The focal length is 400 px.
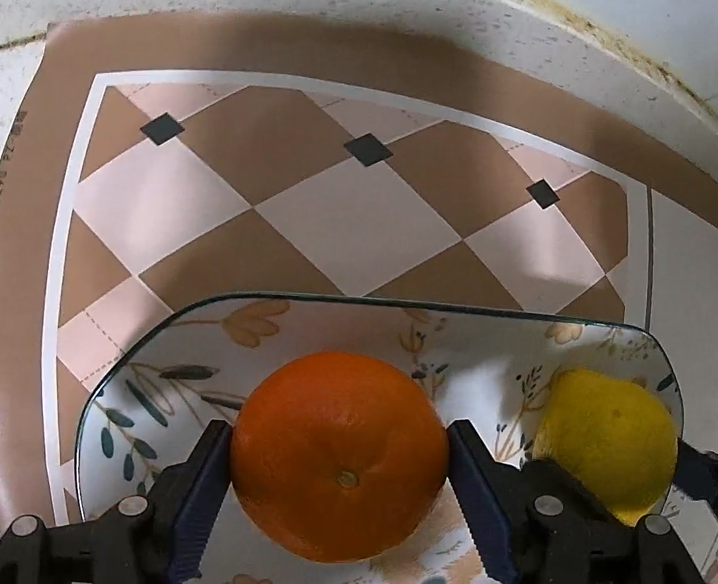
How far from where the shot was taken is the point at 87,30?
0.407ft

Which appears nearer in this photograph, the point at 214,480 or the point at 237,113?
the point at 214,480

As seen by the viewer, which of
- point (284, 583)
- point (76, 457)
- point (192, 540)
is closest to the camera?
point (192, 540)

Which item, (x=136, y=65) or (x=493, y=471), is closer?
(x=493, y=471)

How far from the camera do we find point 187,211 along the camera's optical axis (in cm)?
13.5

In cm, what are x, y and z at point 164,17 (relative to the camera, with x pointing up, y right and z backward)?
(12.5, -8.4, -13.1)

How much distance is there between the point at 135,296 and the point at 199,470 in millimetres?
77

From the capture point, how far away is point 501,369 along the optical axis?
0.470 feet

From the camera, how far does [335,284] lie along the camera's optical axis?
0.474 ft

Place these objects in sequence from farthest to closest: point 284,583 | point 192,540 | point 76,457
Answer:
1. point 284,583
2. point 76,457
3. point 192,540

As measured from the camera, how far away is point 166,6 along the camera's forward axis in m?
0.127

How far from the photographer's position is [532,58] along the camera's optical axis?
150 millimetres

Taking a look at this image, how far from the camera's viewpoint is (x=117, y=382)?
104 mm

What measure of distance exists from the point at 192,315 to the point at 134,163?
0.236 feet

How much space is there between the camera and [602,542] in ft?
0.196

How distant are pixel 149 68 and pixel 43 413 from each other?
15.1 centimetres

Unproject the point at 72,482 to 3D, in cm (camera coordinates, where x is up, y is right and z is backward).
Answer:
(-7.8, -12.0, -12.1)

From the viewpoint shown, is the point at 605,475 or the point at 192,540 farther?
the point at 605,475

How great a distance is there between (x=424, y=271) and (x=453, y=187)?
0.122ft

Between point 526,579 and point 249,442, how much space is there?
71 mm

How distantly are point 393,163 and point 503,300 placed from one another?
0.232 feet

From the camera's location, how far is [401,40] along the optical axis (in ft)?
0.497

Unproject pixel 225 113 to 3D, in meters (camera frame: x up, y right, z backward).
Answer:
(0.070, -0.051, -0.138)
